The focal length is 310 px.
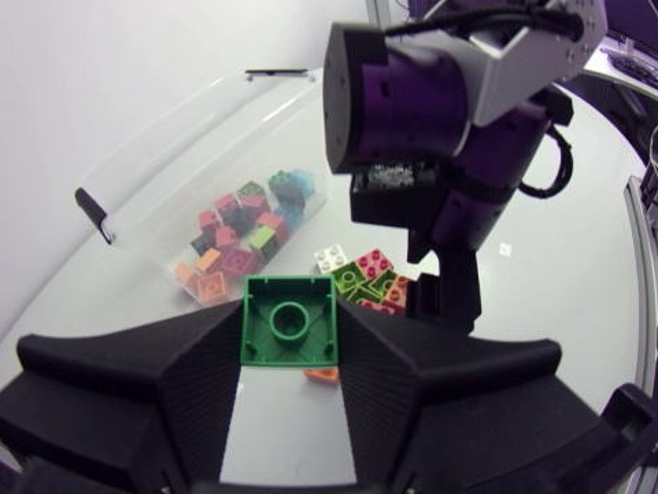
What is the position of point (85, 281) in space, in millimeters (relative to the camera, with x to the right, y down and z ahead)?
(-407, 69, 407)

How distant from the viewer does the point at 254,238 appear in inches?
13.08

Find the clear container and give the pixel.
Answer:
(132, 207)

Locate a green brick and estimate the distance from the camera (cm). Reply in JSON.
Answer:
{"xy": [289, 325], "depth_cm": 10.4}

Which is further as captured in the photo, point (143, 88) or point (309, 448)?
point (143, 88)

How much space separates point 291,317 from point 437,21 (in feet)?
0.395

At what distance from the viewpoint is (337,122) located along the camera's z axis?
12.5 cm

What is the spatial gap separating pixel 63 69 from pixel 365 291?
2.010 ft

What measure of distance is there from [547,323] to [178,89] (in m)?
0.772

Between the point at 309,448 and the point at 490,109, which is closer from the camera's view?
the point at 490,109

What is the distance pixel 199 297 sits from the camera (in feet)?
0.987

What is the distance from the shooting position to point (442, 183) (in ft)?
0.528

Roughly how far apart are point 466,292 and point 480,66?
133mm

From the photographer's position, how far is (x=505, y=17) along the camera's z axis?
0.088 m

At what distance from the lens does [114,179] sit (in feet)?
0.992

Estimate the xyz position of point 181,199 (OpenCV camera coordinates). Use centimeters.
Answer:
(-11.0, -3.5, 21.2)

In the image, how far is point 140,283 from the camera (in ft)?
1.279

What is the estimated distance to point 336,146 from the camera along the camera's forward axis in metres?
0.130

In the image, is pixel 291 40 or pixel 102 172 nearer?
pixel 102 172
